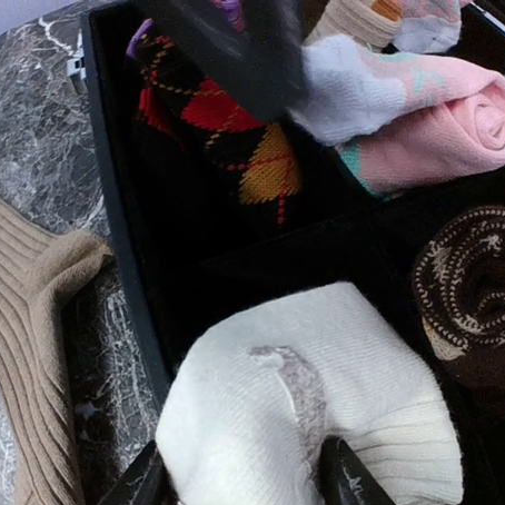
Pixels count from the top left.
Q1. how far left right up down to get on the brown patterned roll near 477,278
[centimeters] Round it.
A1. 6 cm to the right, 5 cm up

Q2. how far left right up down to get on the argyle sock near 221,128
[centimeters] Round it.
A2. 1 cm to the left, 8 cm up

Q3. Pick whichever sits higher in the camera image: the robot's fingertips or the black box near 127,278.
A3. the black box near 127,278

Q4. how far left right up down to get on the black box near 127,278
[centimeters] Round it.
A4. 3 cm to the left, 4 cm up

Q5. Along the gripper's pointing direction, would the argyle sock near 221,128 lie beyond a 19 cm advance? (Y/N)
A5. N

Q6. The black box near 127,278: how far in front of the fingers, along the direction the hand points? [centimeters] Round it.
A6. 3 cm

